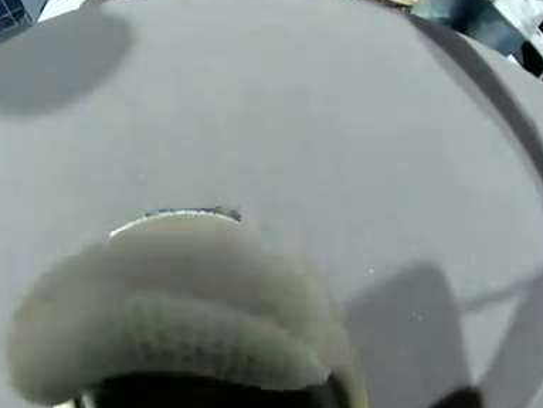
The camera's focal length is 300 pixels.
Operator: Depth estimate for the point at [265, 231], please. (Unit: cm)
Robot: The depth is 15.3 centimetres.
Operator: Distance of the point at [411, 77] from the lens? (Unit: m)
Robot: I'd say 0.227 metres.
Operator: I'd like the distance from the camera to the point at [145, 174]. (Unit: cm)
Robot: The point at [145, 174] sits about 15.2 centimetres away.
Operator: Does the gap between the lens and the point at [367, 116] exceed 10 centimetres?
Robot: Yes.
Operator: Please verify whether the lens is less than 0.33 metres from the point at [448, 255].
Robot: Yes.
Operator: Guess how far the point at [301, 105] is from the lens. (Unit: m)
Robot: That's 0.188 metres.
